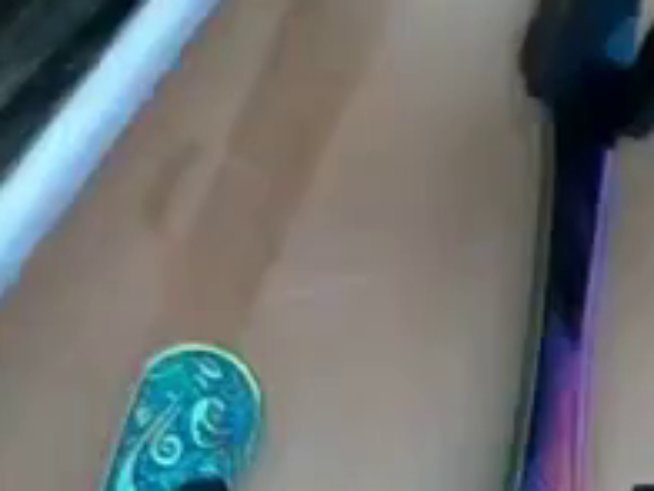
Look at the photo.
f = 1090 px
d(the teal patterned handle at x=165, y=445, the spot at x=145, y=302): 25 millimeters
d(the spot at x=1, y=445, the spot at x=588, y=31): 110 millimeters
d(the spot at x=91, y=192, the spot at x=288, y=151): 33 millimeters
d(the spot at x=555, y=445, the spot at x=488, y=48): 79 millimeters
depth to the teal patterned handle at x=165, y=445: 153 millimeters
